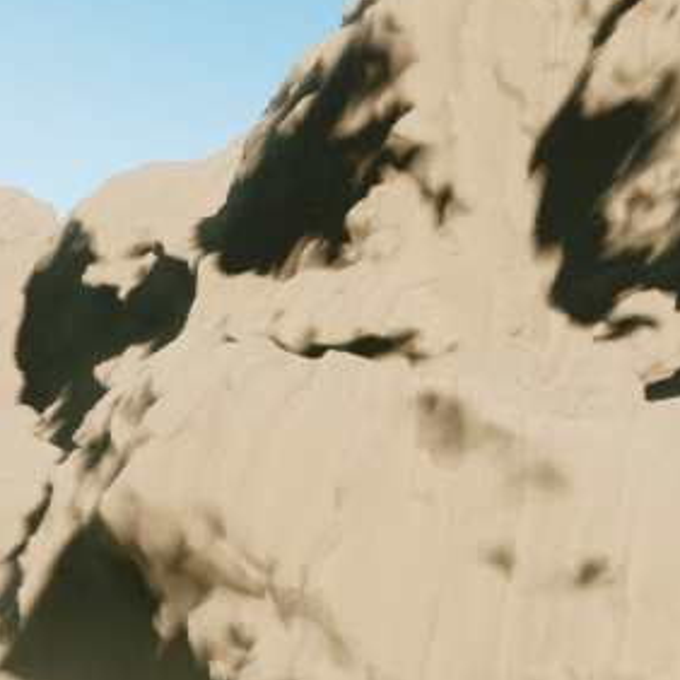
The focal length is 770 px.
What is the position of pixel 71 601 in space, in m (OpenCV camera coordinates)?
(-8.24, 8.34, 27.53)

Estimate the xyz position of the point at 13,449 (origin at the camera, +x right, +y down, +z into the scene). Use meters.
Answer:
(-13.66, 4.66, 37.59)

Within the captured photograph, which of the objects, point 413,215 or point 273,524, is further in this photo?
point 413,215

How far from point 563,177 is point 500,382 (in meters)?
9.19

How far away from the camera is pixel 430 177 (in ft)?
89.0

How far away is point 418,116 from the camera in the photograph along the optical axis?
26.7m

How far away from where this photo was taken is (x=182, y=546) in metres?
23.5

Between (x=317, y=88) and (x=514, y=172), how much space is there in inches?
327

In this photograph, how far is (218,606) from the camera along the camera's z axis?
22839 millimetres

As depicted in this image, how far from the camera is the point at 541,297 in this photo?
3223 cm

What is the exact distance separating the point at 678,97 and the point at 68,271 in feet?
118

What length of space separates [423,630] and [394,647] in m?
0.90

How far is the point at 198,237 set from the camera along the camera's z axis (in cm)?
3577

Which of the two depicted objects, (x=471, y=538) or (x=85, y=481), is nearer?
(x=471, y=538)

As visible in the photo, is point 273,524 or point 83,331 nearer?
point 273,524

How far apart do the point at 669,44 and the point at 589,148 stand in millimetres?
4733

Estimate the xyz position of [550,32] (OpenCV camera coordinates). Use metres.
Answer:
(8.15, -11.85, 28.17)

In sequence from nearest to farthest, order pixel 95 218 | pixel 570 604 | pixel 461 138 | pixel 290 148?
pixel 570 604, pixel 461 138, pixel 290 148, pixel 95 218

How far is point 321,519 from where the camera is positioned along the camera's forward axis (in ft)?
72.9

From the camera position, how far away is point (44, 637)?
91.5 ft

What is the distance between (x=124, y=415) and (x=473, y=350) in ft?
39.7

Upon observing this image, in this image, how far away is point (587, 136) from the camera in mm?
28291

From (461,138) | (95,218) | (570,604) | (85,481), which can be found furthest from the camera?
(95,218)
